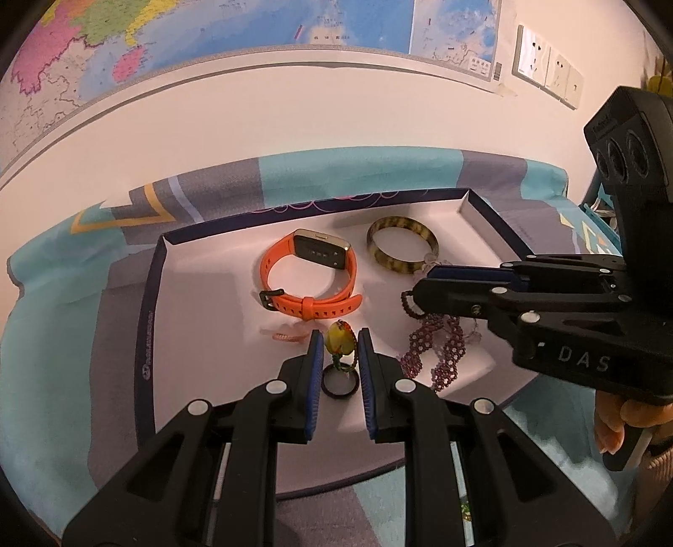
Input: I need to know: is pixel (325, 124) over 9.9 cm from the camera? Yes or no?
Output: Yes
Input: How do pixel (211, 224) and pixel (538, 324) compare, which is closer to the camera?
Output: Pixel (538, 324), I think.
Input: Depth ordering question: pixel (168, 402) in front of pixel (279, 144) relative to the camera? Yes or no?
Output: Yes
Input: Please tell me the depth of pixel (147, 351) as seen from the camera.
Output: Depth: 11.5 cm.
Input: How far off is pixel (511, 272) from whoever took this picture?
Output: Approximately 11.5 cm.
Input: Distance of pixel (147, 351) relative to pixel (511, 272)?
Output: It comes to 20.8 cm.
